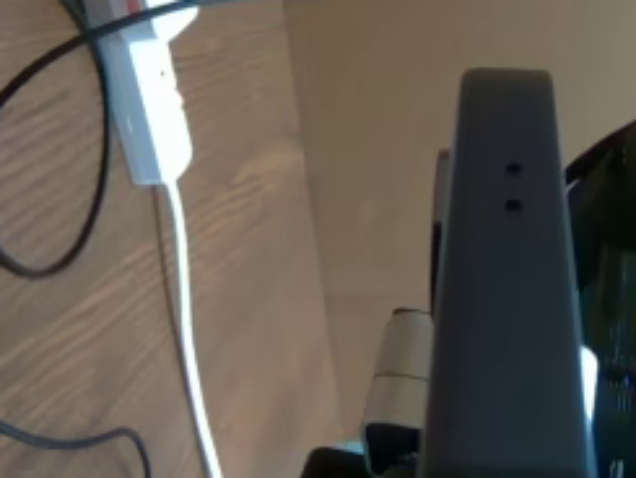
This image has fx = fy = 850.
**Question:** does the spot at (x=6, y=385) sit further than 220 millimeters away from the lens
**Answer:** Yes

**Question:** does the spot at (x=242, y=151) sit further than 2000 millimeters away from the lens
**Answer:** No

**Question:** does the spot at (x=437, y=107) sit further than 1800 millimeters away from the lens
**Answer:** No

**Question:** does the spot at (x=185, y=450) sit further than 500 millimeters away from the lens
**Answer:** Yes

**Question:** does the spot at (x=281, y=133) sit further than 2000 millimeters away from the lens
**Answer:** No

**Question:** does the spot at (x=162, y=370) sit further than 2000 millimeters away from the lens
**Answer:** No

